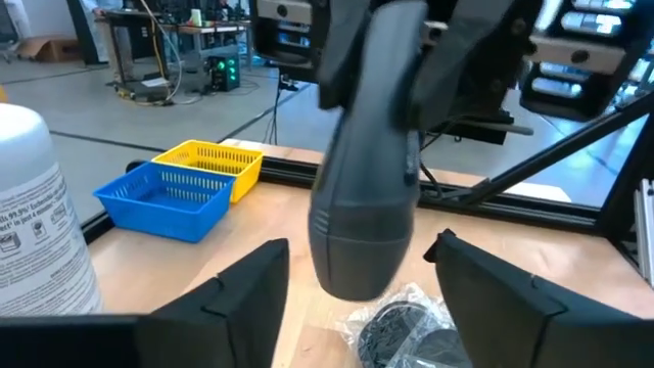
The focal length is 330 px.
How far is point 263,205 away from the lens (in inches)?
21.53

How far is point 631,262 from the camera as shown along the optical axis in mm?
482

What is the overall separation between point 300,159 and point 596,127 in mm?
503

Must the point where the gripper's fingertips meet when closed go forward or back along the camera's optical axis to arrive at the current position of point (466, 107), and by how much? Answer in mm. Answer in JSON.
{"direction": "forward", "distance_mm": 35}

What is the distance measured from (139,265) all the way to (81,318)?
42.9 cm

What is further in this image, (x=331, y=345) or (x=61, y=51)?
(x=61, y=51)

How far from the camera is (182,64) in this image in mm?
4813

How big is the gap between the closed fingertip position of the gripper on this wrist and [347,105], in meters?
0.048

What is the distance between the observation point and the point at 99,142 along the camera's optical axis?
9.769 feet

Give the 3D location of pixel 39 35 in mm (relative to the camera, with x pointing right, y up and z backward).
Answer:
(-4511, 2365, -5096)

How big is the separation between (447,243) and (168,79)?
17.625 ft

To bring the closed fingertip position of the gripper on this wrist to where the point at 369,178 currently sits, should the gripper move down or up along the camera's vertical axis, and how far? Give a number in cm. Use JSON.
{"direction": "up", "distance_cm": 2.2}

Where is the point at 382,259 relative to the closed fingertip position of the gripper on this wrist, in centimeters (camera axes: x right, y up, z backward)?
(0.9, -0.6, -0.7)

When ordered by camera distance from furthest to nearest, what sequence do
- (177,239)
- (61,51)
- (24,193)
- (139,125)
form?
(61,51)
(139,125)
(177,239)
(24,193)

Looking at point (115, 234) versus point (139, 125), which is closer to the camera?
point (115, 234)

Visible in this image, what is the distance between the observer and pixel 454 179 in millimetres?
685

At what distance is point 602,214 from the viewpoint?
532mm

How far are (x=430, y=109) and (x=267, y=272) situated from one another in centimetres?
7.8

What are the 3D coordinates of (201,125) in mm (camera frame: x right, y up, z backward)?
(-1368, 667, -3534)

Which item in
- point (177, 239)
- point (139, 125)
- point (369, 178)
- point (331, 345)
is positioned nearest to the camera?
point (369, 178)

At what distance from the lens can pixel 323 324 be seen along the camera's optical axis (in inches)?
13.58

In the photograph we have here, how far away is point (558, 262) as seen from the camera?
1.537 feet

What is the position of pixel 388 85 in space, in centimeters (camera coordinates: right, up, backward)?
(2.0, 3.4, -11.0)

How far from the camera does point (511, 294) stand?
68 millimetres

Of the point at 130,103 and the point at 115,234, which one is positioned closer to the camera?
the point at 115,234

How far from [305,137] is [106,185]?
2.798 metres

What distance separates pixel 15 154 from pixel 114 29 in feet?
18.255
